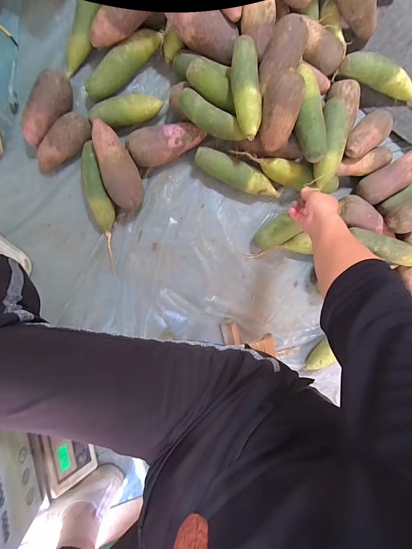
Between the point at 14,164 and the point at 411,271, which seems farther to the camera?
the point at 411,271

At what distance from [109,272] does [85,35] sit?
507 mm

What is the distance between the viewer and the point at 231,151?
2.063ft

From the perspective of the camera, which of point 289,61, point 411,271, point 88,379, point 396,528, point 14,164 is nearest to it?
point 396,528

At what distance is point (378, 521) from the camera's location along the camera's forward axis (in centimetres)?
12.9

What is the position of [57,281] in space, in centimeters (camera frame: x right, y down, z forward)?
(-35.4, 1.7, 63.2)

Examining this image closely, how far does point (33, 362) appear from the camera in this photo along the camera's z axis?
28.1 centimetres

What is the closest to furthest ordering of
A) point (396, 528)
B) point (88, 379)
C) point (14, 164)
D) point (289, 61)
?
1. point (396, 528)
2. point (88, 379)
3. point (289, 61)
4. point (14, 164)

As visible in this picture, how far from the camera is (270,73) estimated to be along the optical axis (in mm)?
522

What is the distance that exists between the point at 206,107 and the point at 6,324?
50.6cm

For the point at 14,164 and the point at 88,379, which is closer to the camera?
the point at 88,379

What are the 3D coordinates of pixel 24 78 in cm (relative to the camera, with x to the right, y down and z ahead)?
(-40.5, -43.8, 59.3)

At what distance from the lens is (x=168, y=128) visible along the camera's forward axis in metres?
0.568

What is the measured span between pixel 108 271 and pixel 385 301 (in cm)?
55.8

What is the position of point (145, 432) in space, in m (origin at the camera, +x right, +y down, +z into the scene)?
(-0.071, 0.187, 0.313)

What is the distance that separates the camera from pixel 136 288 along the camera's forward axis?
648mm

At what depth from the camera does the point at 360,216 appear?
23.90 inches

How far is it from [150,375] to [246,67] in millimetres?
569

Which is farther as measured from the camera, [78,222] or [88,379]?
[78,222]

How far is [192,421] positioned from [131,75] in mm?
694

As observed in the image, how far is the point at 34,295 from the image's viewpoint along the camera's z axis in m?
0.423

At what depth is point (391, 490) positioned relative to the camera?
0.133 metres

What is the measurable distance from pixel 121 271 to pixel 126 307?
0.088 metres
